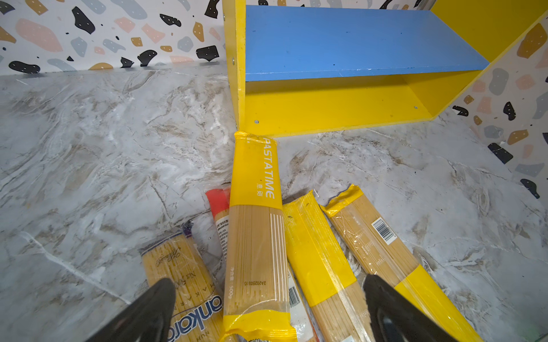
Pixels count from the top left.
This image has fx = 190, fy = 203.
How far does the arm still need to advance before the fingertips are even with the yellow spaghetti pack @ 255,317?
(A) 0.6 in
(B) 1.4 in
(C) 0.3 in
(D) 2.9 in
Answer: D
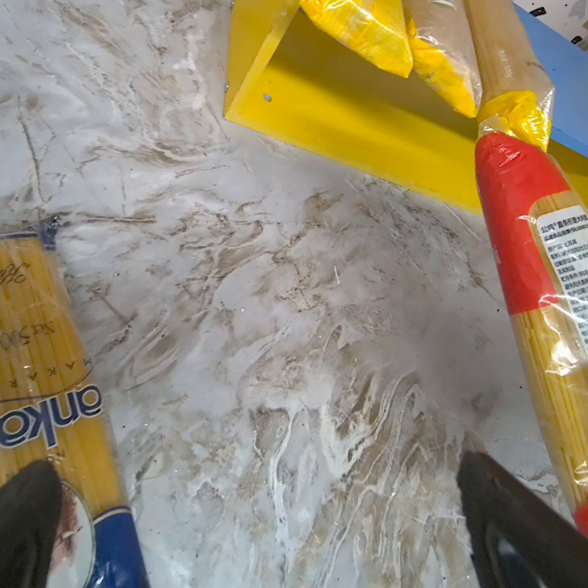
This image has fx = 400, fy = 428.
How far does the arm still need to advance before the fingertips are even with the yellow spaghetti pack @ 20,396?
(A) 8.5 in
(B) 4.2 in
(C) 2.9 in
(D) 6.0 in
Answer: B
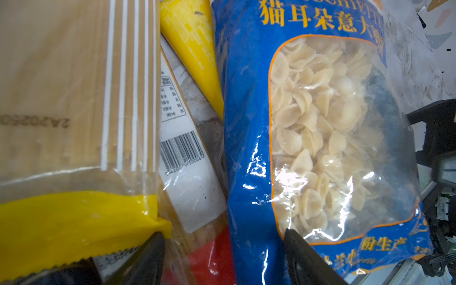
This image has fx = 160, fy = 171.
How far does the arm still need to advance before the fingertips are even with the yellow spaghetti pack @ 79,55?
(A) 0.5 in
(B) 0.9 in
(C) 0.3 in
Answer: B
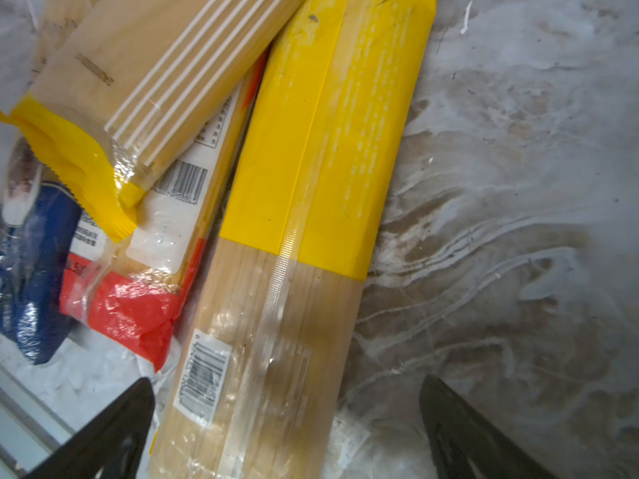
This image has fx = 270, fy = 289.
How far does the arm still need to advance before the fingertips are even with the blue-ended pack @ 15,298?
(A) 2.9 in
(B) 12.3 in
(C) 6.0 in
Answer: A
